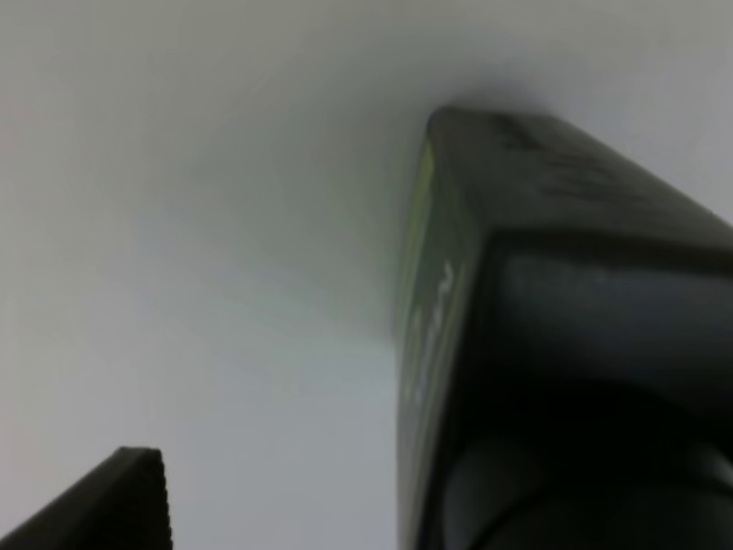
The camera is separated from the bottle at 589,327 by 8.8 centimetres.
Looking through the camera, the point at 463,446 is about 9.5 centimetres away.
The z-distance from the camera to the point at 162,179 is 18.1 centimetres.
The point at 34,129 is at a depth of 17.7 centimetres.
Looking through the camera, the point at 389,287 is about 19.1 centimetres away.
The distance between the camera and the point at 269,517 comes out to 21.3 centimetres.
